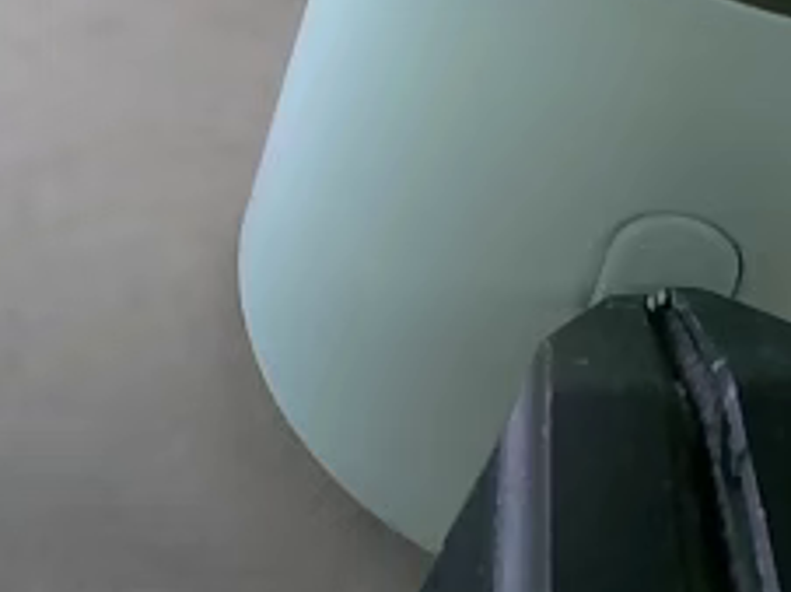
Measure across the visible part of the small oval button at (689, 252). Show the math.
True size ~ 1.0 cm
Edge pixels: (604, 259), (740, 249)
Size in the image = sqrt((740 - 604)**2 + (259 - 249)**2) = 136 px
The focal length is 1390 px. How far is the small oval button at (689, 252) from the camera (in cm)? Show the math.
Depth = focal length * true size / size in the image = 1390 * 1.0 / 136 = 10.2 cm
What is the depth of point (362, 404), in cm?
12.5
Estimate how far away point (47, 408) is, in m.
0.13
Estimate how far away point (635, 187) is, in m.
0.10
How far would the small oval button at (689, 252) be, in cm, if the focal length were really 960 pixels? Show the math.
Depth = focal length * true size / size in the image = 960 * 1.0 / 136 = 7.1 cm
